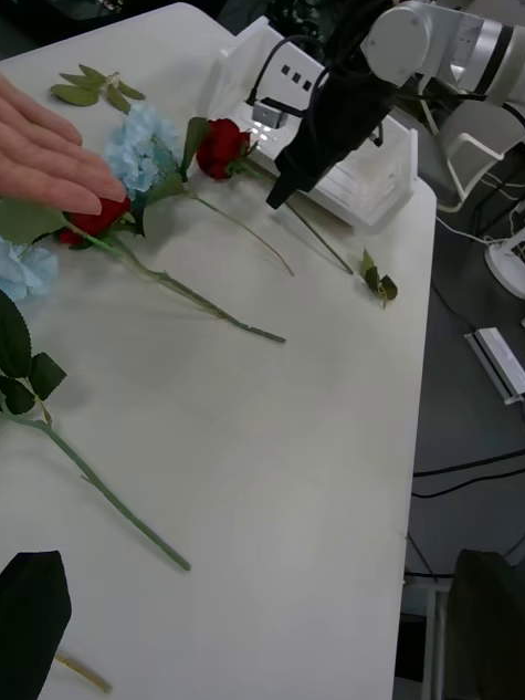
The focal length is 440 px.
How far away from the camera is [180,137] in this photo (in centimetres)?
67.8

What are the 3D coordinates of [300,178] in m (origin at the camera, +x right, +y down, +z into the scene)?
(0.050, -0.229, 0.577)

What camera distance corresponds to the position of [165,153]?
1.646ft

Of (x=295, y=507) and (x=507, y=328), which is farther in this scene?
(x=507, y=328)

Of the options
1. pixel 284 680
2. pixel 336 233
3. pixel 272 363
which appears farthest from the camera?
pixel 336 233

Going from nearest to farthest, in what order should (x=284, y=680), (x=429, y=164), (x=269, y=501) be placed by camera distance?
1. (x=284, y=680)
2. (x=269, y=501)
3. (x=429, y=164)

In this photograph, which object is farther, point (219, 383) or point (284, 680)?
point (219, 383)

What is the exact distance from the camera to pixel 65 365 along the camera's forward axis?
401 mm

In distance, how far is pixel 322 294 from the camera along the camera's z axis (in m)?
0.637

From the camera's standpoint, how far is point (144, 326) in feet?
1.524

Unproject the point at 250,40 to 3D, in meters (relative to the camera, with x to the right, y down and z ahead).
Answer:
(-0.020, -0.522, 0.721)

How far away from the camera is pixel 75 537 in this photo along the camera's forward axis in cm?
33.4

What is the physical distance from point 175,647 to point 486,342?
222.8 centimetres

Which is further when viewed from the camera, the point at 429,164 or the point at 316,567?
the point at 429,164

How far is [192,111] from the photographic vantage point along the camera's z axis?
73.5cm

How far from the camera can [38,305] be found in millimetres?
419

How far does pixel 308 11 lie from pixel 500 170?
3207 mm

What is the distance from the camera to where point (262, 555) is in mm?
396

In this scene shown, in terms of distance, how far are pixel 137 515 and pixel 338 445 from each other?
0.793 ft

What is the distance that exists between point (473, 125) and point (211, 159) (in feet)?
5.722

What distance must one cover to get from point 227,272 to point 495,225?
3.334 m

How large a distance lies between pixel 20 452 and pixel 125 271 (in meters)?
0.228

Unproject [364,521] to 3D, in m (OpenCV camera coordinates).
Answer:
(0.110, 0.186, 0.468)
